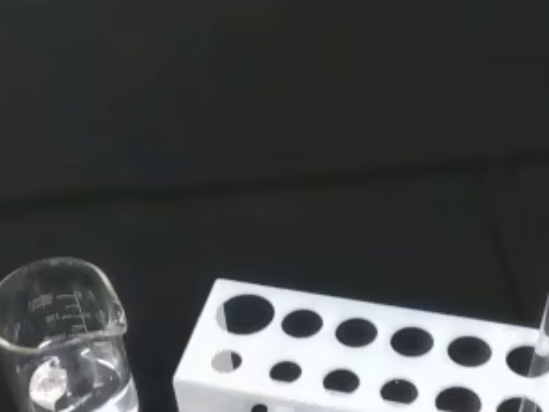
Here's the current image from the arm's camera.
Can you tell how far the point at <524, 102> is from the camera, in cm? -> 82.8 cm
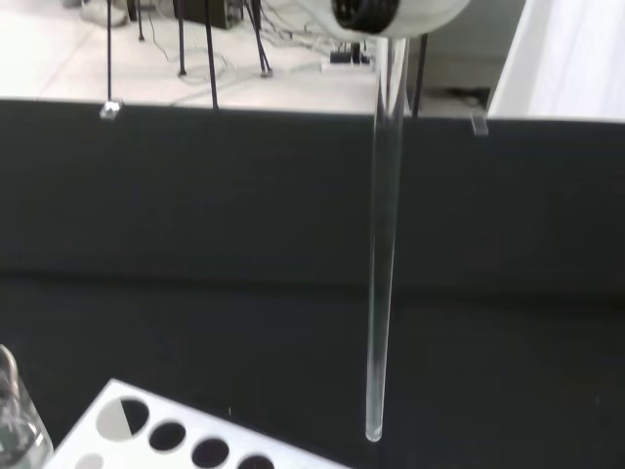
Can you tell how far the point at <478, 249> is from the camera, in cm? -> 62.0 cm
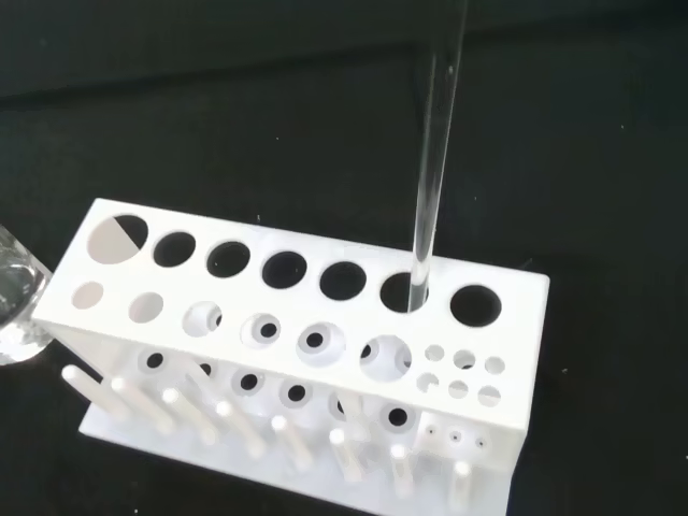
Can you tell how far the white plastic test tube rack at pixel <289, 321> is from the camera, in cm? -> 28.8 cm
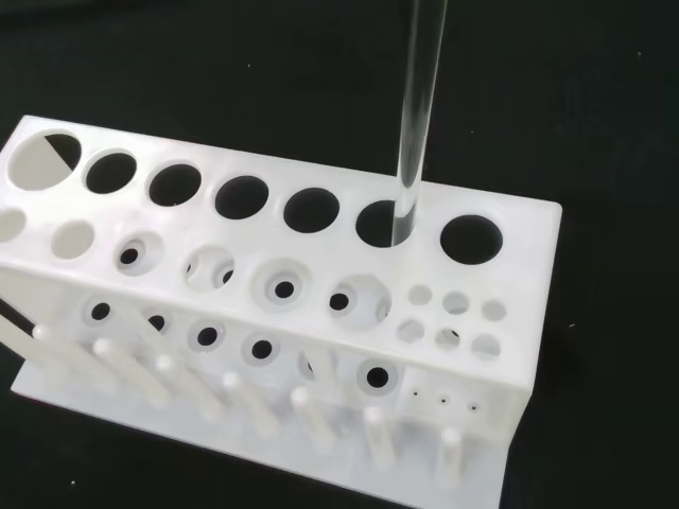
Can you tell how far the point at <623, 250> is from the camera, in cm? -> 31.7 cm
